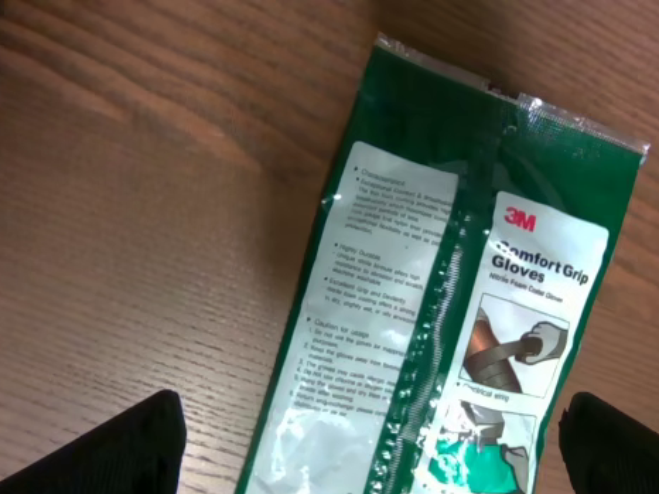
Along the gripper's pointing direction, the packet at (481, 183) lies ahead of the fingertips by 13.1 cm.
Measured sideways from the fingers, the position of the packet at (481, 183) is 5.1 cm right.
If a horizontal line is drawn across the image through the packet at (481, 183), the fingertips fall below it.
